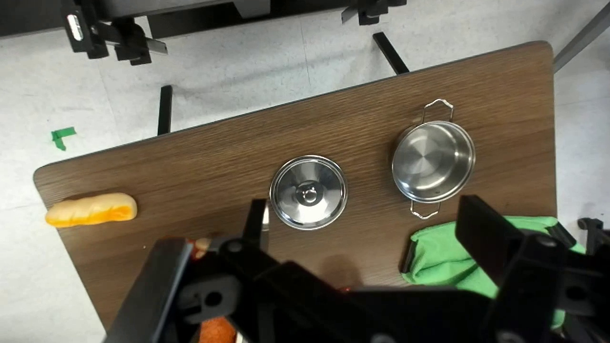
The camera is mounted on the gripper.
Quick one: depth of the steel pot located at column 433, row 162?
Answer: 44.6 cm.
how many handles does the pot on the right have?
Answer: The pot has two handles.
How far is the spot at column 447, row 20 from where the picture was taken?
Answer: 111.1 cm.
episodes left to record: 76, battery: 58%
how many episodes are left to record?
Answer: 76 episodes
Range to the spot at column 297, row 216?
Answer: 45.2 cm.
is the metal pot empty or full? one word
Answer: Empty
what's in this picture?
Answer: A top-down view of a dark wooden table with a bread roll, a round metal lid, a steel pot and a green cloth, with black gripper parts in the foreground.
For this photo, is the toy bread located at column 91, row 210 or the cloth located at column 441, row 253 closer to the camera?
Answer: The toy bread.
